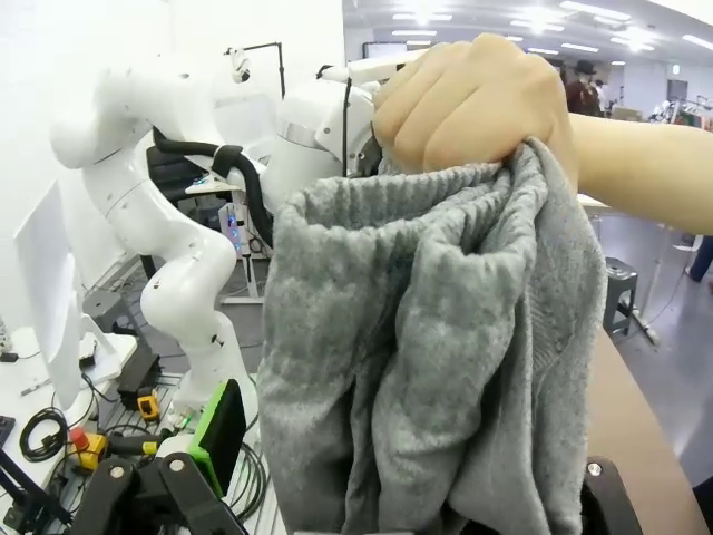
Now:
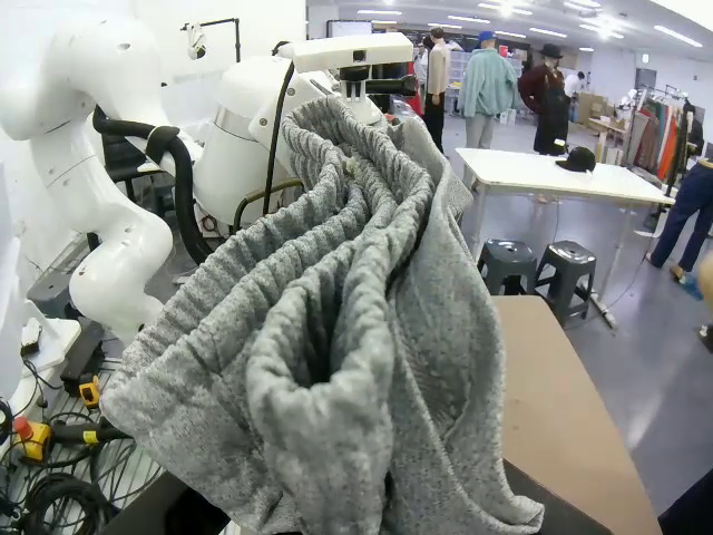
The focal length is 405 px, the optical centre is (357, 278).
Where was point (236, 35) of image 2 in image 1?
[279, 58]
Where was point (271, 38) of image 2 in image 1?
[313, 62]
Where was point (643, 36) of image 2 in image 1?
[672, 47]
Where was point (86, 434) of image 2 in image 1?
[146, 445]
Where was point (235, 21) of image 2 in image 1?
[278, 45]
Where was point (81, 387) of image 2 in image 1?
[140, 400]
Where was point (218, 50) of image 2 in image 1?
[262, 73]
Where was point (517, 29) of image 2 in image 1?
[550, 45]
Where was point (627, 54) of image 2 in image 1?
[658, 65]
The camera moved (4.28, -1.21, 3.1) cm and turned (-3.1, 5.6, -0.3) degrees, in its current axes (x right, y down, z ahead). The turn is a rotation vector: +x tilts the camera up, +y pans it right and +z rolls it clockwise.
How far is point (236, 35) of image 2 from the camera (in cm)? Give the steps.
Same point in image 1: (279, 58)
Lens distortion: too large to triangulate
Depth by eye ≈ 198.5 cm
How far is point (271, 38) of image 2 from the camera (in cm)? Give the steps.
Same point in image 1: (313, 62)
Lens distortion: too large to triangulate
Depth by eye ≈ 320.5 cm
